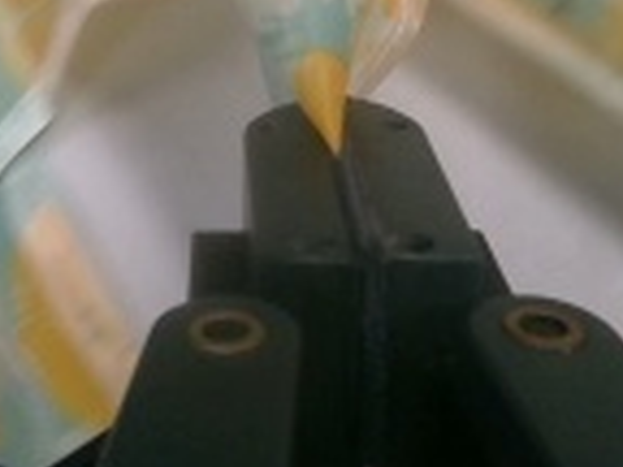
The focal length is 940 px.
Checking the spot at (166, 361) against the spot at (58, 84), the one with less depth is the spot at (166, 361).
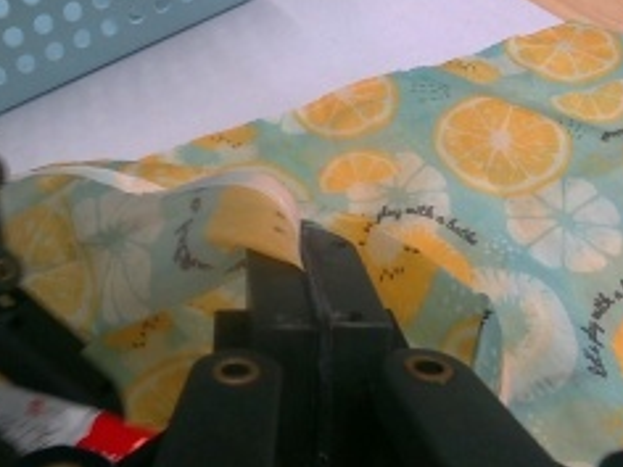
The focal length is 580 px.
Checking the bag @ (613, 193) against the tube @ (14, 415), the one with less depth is the tube.
